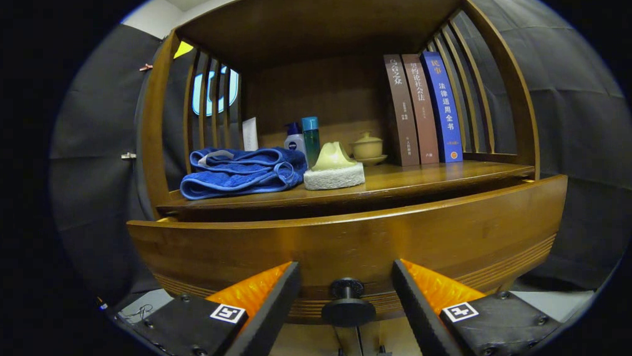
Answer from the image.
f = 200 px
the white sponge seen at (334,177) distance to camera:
23 centimetres
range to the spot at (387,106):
41 centimetres
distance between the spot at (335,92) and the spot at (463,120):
34 centimetres
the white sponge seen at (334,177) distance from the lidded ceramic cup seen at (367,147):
23 centimetres
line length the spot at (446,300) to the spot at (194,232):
19 centimetres
